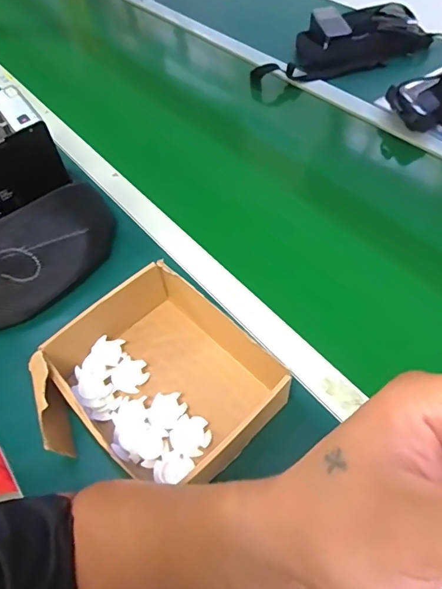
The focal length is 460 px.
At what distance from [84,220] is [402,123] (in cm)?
54.3

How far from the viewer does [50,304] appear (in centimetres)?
59.6

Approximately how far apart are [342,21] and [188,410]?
85.9 cm

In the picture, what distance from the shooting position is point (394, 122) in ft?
2.536

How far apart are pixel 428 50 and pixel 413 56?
0.036 m

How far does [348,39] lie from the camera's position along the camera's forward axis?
885 mm

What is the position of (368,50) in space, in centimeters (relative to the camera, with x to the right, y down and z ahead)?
(29.4, -48.7, 89.6)

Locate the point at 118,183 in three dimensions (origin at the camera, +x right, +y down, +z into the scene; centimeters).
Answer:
(-17.0, -18.4, 73.4)

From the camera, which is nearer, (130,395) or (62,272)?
(130,395)

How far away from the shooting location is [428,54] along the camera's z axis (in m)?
0.928

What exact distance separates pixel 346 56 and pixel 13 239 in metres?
0.728

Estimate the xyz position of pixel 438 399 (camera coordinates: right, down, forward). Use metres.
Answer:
(0.081, 0.039, 0.178)

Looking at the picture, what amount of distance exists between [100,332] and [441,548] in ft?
1.453

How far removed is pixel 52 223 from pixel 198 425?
32.8cm

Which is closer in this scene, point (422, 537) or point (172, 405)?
point (422, 537)

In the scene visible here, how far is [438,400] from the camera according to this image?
177 millimetres

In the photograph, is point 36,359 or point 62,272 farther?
point 62,272

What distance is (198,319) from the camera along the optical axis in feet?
1.661

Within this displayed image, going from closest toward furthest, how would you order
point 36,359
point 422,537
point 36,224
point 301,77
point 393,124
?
point 422,537, point 36,359, point 36,224, point 393,124, point 301,77

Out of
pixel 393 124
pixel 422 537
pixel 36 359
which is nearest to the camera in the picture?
pixel 422 537

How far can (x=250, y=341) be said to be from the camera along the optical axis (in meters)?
0.475

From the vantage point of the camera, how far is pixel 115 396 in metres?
0.511

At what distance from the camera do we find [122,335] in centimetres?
56.6
